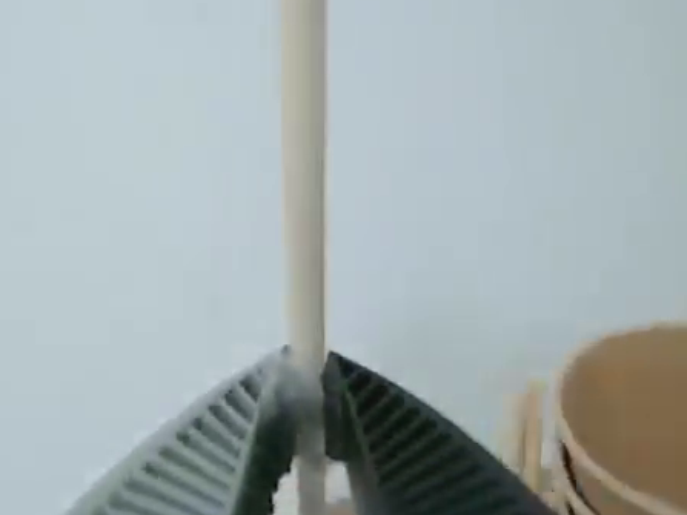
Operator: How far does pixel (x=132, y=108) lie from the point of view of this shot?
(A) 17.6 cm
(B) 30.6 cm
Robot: B
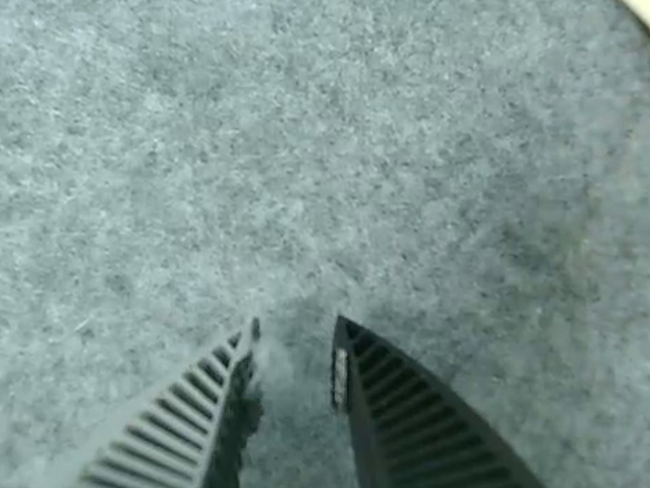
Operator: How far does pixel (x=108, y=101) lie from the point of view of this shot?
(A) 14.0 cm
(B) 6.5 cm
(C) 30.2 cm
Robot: A
